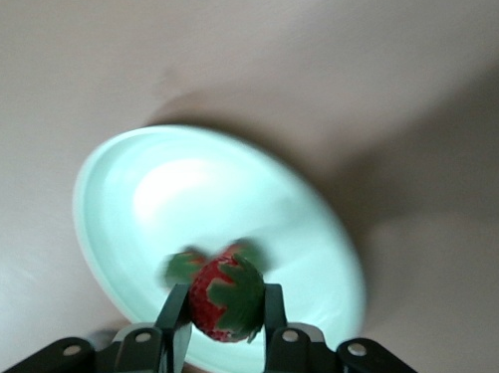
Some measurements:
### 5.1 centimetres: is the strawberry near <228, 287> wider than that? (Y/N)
N

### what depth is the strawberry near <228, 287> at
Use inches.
Maybe 5.5 inches.

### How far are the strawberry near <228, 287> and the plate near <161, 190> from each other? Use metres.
It comes to 0.127 metres.

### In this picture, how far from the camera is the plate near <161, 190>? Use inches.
Roughly 10.0 inches.

